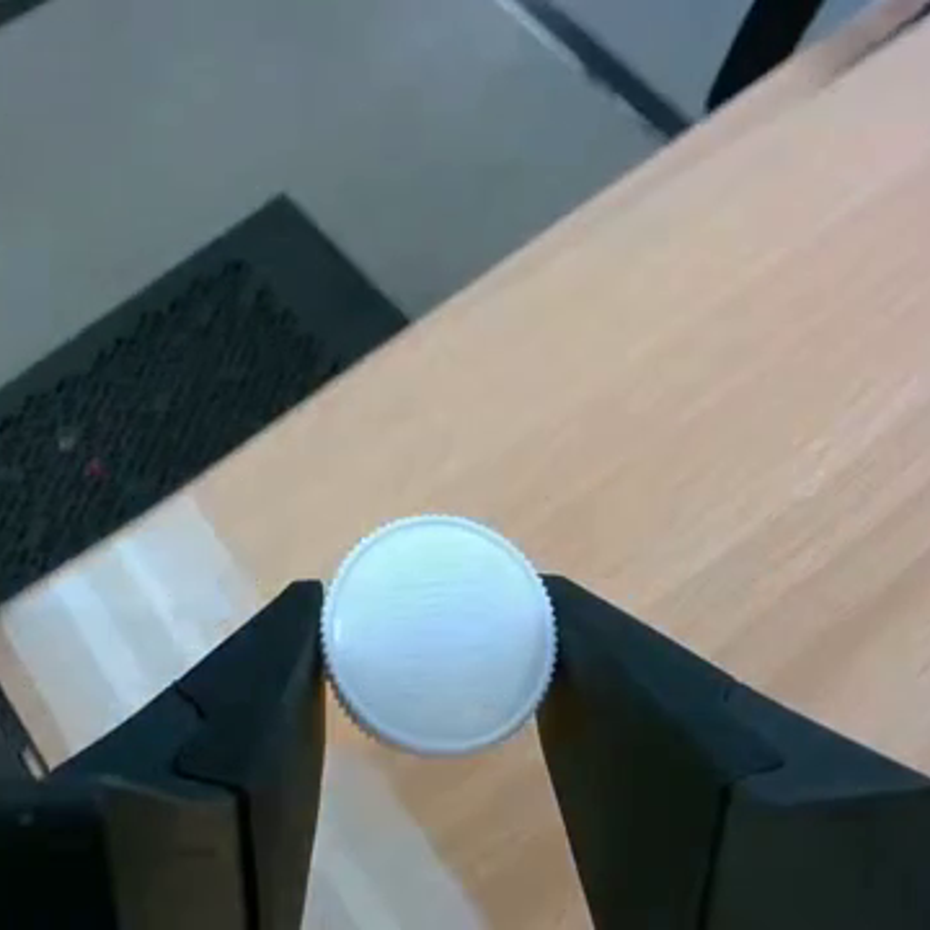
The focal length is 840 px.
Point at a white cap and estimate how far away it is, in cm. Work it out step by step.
Location: (437, 623)
Opposite edges: (437, 517), (437, 753)
Size in pixels = 753 − 517 = 236 px
True size ≈ 2.5 cm
Depth = focal length × true size / size in pixels = 840 × 2.5 / 236 = 8.9 cm
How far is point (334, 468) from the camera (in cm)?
16.7
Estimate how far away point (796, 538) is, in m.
0.160
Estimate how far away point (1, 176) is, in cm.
139.8
